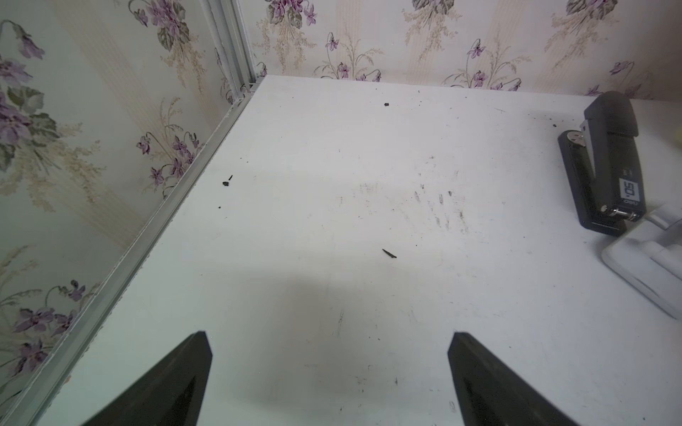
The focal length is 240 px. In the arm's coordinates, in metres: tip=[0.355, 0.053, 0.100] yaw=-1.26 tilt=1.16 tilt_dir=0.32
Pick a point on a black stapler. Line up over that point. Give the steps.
Black stapler: pixel (600, 156)
Going straight down, the gripper lands at: (339, 377)
Offset right in the picture: about 0.264 m
Offset up in the picture: about 0.168 m
Picture right, in the arm's axes = (cos(yaw), sin(yaw)) = (cos(-1.26), sin(-1.26)) = (0.306, -0.952)
Picture up, in the arm's axes = (-sin(yaw), cos(yaw)) = (0.952, 0.306)
Move = offset right * picture right + offset up * picture up = 0.264 * (0.306, -0.952) + 0.168 * (0.952, 0.306) = (0.241, -0.200) m
Target = tip + move = (0.355, 0.053) + (0.241, -0.200) = (0.596, -0.147) m
Length of the move = sqrt(0.241^2 + (-0.200)^2) = 0.313 m
Lined up before the move (within 0.02 m)? 0.313 >= 0.02, so no
